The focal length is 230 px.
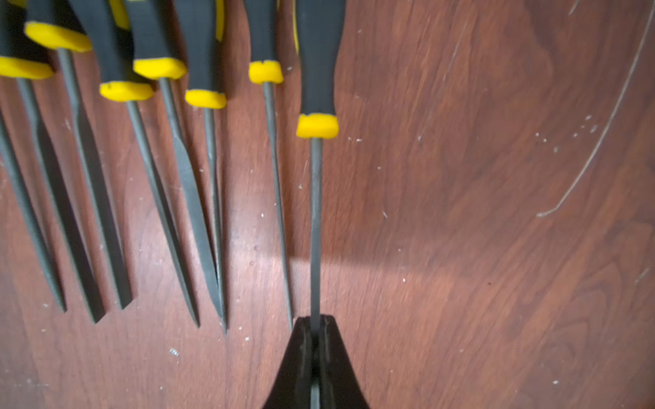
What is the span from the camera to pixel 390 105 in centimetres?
9.8

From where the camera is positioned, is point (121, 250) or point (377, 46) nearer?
point (377, 46)

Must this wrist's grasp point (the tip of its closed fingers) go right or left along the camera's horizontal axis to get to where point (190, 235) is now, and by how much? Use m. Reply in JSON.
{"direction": "left", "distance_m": 0.064}

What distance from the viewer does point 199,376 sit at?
14.3cm

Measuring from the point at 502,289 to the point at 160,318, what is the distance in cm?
19.1

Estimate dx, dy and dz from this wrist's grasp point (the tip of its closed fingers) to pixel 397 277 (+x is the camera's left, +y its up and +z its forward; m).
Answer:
(-0.043, 0.012, 0.028)

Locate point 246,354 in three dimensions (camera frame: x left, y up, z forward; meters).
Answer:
(0.042, -0.086, 0.138)

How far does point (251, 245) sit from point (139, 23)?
9.0cm

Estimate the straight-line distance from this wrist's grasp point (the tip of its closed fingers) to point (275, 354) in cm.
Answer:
6.1

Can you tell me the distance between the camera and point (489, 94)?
97 millimetres

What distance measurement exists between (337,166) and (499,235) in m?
0.090

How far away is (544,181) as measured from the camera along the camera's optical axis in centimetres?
10.9

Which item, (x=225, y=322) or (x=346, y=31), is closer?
(x=346, y=31)

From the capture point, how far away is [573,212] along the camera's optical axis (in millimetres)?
114

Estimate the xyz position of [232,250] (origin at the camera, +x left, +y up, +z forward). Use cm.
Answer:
(4.3, -2.3, 11.7)

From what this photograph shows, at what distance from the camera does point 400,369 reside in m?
0.143

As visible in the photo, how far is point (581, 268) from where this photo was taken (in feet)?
0.404

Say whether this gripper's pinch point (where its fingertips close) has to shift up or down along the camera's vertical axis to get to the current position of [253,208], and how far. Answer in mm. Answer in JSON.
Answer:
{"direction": "up", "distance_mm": 47}

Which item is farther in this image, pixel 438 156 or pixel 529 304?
pixel 529 304

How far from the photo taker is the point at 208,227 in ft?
0.371

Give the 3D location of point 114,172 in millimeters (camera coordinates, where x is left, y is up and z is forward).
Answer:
(93, 12, 105)

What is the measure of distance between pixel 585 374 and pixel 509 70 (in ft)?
0.607

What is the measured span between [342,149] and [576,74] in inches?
3.96

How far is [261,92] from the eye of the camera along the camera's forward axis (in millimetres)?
96
